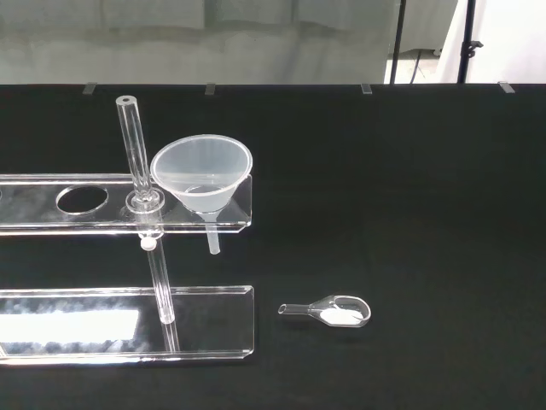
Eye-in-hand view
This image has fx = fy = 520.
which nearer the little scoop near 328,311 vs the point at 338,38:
little scoop near 328,311
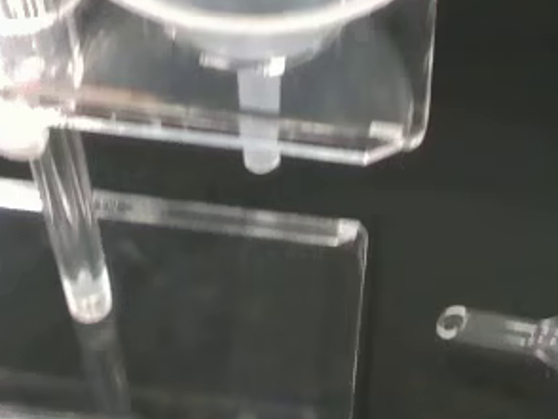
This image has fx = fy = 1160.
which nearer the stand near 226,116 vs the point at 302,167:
stand near 226,116
